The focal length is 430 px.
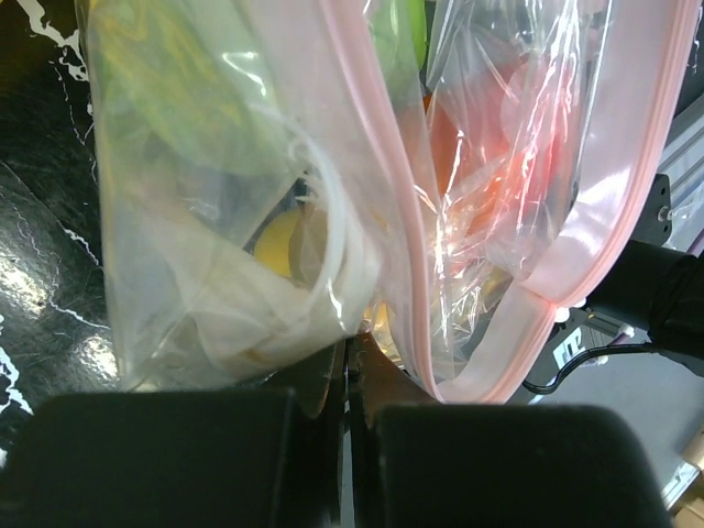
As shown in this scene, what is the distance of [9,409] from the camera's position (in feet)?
0.610

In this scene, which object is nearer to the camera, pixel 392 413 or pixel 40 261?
pixel 392 413

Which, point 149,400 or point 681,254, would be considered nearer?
point 149,400

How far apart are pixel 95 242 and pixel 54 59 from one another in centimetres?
7.1

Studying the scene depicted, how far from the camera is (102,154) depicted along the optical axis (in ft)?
0.570

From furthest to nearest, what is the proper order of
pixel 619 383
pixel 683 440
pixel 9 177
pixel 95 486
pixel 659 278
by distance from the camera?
pixel 683 440 > pixel 619 383 > pixel 659 278 > pixel 9 177 > pixel 95 486

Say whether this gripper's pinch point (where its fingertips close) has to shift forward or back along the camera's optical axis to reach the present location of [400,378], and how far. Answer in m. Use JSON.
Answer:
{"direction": "back", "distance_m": 0.061}

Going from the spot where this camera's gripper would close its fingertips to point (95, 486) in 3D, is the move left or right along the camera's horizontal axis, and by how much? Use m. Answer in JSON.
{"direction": "left", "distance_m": 0.016}

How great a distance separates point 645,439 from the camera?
0.525 meters

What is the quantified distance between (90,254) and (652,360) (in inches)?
21.36

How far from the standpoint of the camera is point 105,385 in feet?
0.663

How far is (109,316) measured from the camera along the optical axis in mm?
194

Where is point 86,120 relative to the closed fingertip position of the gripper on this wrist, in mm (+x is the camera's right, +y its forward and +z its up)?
(-104, 19, 78)

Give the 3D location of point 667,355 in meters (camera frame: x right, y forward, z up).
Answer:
(0.212, 0.286, -0.059)

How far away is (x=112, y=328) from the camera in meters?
0.196

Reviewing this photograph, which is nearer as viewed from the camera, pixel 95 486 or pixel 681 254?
pixel 95 486

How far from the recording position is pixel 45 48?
156mm

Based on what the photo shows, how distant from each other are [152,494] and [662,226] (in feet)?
1.511

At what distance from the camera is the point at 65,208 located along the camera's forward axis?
0.570 ft

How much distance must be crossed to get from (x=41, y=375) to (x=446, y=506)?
21.7 cm

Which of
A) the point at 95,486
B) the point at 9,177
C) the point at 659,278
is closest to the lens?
the point at 95,486

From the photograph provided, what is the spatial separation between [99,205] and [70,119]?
0.113ft

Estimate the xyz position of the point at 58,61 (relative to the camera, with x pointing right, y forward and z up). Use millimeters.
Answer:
(-111, 159, 78)

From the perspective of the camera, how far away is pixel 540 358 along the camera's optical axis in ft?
1.182

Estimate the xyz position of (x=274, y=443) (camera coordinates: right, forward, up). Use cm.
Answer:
(-0.6, 3.3, -1.4)

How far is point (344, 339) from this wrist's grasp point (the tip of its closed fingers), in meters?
0.033
